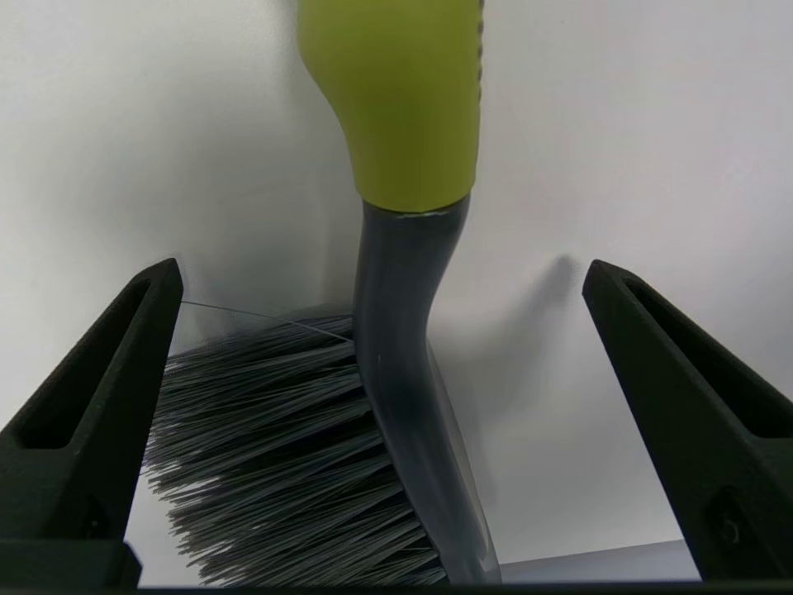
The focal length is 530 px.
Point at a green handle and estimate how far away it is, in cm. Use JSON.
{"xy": [388, 50], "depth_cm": 7.4}
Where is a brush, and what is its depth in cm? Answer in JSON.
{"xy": [307, 459], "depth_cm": 12.7}
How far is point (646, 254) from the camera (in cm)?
13.2
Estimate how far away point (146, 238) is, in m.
0.126
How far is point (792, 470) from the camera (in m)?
0.067
